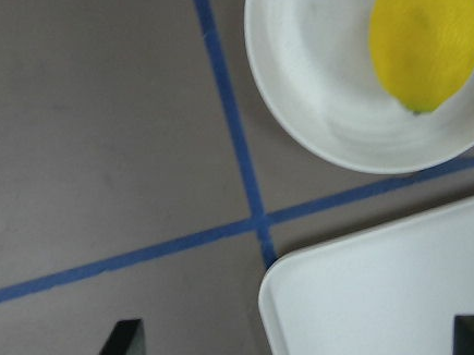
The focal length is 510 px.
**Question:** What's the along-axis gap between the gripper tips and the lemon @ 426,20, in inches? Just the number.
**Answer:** 5.3

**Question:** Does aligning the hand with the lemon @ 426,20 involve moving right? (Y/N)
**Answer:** Y

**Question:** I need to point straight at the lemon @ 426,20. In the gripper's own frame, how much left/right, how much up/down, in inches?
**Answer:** right by 3.2, up by 4.5

